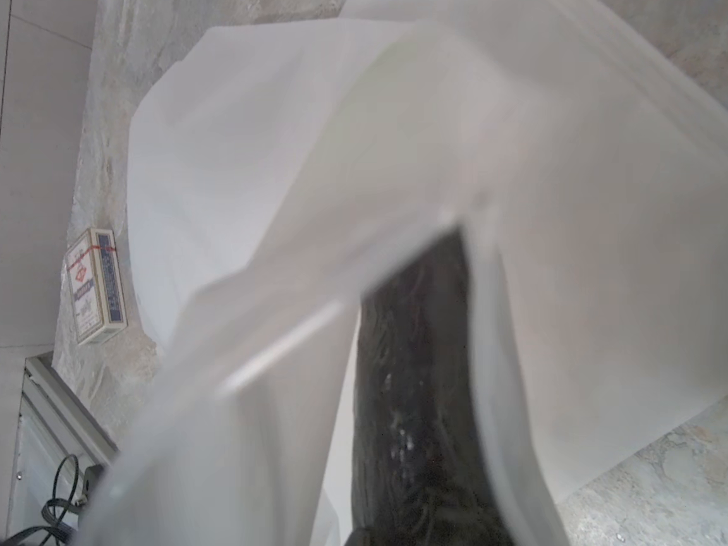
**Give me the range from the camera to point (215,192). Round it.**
~34 cm

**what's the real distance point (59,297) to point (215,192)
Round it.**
~39 cm

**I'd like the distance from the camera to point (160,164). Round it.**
~40 cm

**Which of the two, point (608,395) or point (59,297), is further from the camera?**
point (59,297)

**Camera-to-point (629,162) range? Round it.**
~15 cm

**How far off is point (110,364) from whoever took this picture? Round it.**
~46 cm

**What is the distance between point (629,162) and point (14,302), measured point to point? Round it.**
~68 cm

